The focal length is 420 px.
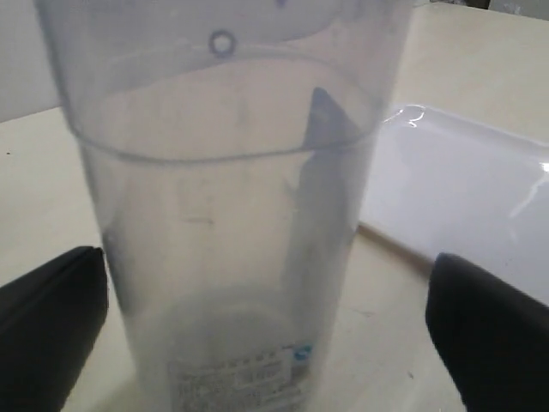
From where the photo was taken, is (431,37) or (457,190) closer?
(457,190)

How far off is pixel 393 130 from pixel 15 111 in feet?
1.139

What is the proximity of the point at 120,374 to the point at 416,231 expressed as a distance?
0.601 ft

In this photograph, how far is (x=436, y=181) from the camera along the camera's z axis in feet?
1.034

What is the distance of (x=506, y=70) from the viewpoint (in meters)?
0.545

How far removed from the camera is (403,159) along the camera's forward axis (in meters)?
0.342

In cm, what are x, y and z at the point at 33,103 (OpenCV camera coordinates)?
(-22.7, -7.9, 40.2)

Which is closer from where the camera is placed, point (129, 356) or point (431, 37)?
point (129, 356)

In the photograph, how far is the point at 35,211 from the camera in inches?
10.87

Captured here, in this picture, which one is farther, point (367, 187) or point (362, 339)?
point (367, 187)

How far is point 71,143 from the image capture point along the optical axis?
0.354m

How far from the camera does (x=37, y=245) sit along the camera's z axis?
9.82 inches

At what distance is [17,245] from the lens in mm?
249

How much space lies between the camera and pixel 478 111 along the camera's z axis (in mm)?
429

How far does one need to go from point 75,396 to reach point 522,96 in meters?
0.496

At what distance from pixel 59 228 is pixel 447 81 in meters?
0.444

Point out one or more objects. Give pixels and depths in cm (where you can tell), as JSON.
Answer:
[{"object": "clear container", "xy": [223, 240]}, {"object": "tray", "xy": [463, 189], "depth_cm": 30.7}]

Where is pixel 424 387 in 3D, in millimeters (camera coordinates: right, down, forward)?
(64, 86, 182)
